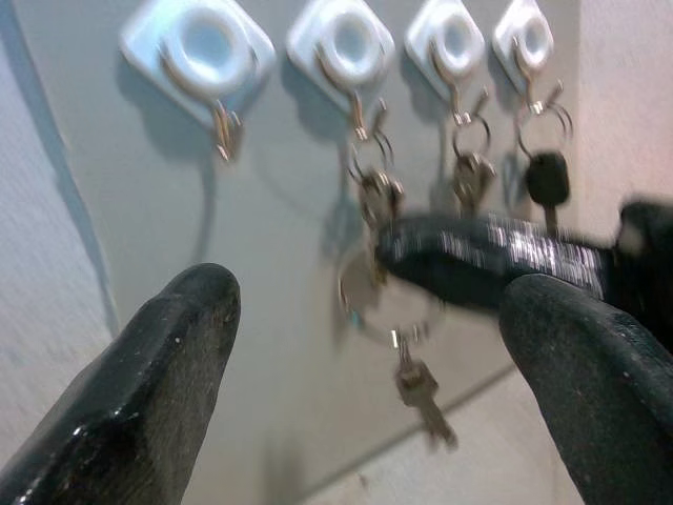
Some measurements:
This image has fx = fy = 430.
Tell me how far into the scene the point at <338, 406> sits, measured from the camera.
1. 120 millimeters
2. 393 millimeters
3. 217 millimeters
3.
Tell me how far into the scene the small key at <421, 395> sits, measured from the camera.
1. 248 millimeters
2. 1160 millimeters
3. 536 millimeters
1.
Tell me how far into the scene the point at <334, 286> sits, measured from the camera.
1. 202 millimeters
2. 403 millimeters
1.
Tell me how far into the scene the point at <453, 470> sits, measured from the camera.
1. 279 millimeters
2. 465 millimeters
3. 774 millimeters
1.
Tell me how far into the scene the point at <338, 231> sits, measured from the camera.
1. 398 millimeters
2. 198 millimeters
2.
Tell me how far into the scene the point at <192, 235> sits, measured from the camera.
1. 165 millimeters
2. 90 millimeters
1.
